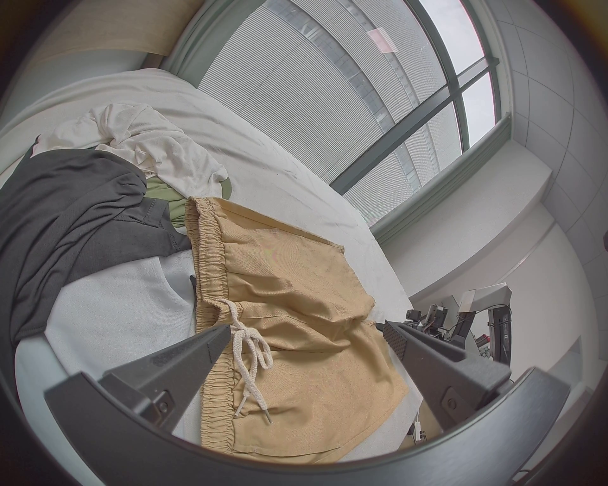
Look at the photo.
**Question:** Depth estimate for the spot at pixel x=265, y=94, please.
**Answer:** 31.6 in

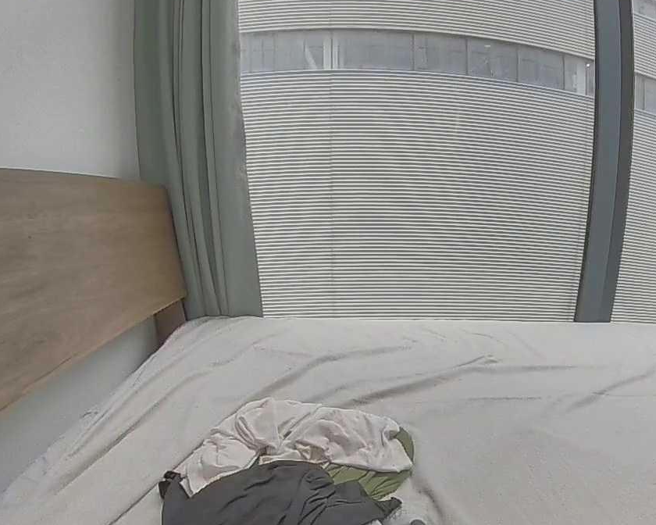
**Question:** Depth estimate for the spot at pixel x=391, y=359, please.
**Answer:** 38.0 in

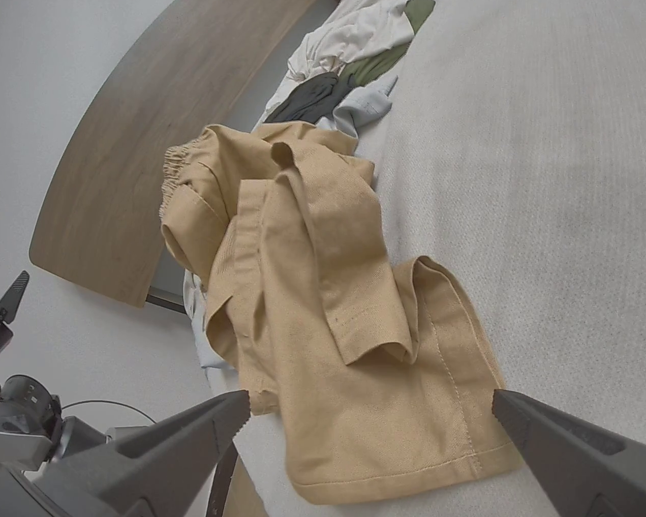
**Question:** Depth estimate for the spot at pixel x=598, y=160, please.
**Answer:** 3.1 in

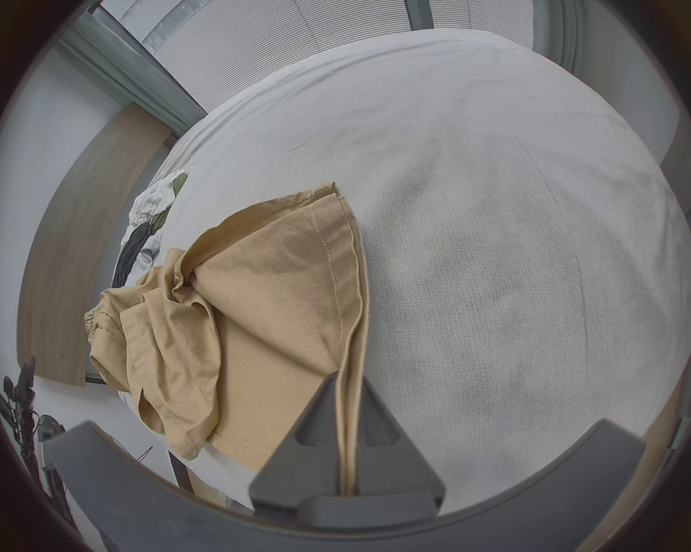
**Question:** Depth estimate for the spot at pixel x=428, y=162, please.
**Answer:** 5.6 in

